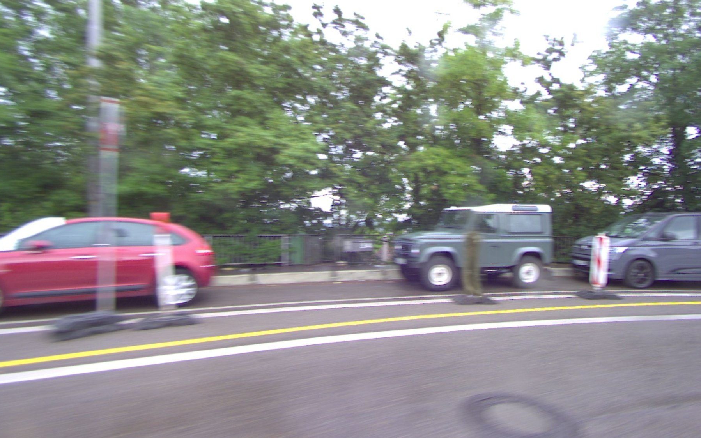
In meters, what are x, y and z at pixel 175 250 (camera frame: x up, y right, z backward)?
(-0.52, -2.99, -6.59)

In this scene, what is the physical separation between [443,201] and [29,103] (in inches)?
472

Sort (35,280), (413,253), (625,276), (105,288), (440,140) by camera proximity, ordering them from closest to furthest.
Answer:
(105,288), (35,280), (413,253), (625,276), (440,140)

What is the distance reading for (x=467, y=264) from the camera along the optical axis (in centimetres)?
758

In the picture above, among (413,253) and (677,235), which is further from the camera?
(677,235)

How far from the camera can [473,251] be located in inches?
295

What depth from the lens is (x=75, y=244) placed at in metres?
5.90

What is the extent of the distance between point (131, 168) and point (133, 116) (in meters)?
1.82

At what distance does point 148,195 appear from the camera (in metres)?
10.4

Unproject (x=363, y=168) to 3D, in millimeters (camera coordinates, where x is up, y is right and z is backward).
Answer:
(1755, 468, -13909)

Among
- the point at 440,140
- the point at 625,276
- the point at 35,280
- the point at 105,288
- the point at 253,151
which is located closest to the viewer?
the point at 105,288

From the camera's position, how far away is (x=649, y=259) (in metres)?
9.43

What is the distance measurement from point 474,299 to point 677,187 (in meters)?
12.6

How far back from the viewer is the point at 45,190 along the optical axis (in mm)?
10468

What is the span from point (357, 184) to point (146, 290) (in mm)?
8527

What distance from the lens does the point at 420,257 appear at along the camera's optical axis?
853cm

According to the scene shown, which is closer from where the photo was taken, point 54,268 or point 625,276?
point 54,268

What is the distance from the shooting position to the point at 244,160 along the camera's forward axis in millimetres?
10739

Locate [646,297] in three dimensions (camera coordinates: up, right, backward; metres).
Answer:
(-1.58, 6.21, -7.96)

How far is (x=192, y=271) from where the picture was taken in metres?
6.76

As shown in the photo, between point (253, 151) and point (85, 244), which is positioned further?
point (253, 151)

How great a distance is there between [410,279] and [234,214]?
541 cm

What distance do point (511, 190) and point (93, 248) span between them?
13.7m
